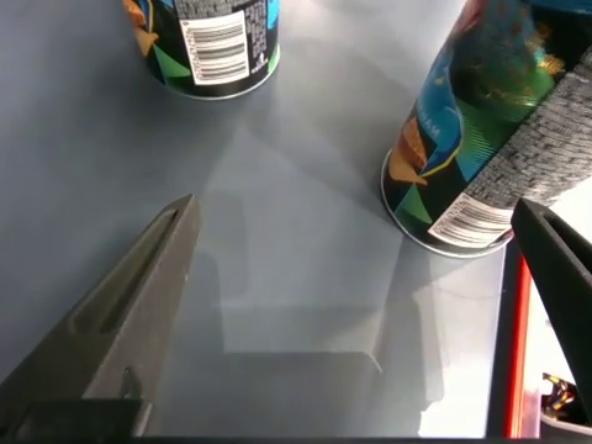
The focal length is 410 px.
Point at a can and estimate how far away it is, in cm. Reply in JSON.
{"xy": [207, 38], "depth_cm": 16.1}
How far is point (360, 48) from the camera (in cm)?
21.6
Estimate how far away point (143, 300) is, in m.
0.088
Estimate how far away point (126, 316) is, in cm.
8.1
